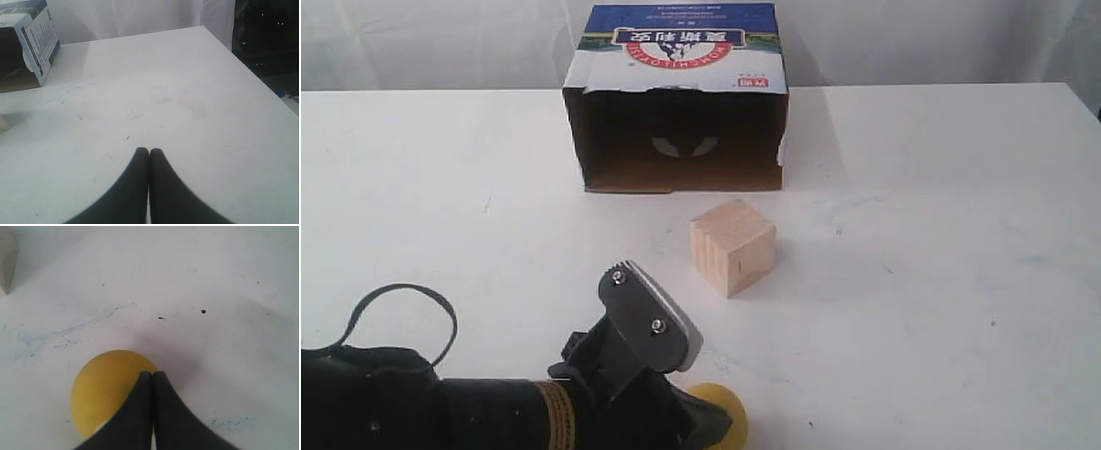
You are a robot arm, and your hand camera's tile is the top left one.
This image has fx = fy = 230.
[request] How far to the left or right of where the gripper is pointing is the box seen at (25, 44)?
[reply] left 230 millimeters
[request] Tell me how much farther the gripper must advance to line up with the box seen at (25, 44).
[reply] about 355 millimeters
